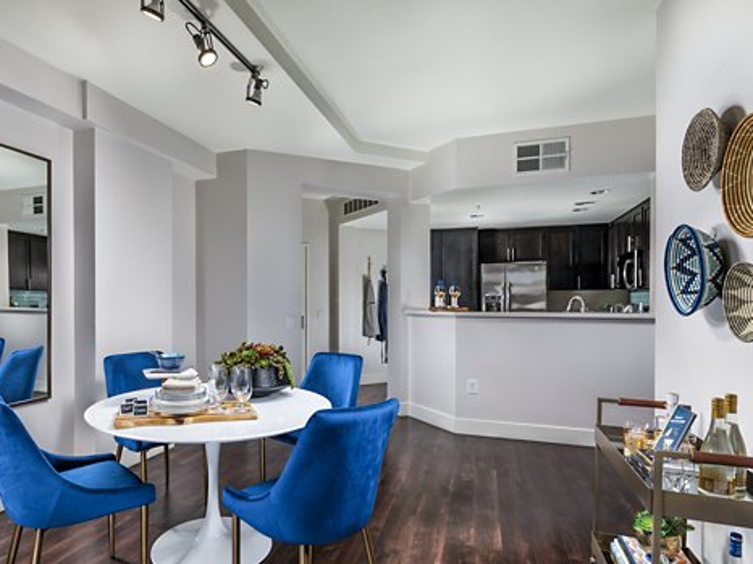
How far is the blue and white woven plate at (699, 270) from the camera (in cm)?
178.3
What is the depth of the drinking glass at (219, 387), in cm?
227.0
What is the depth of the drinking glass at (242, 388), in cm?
212.1
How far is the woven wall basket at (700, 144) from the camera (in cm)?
174.1
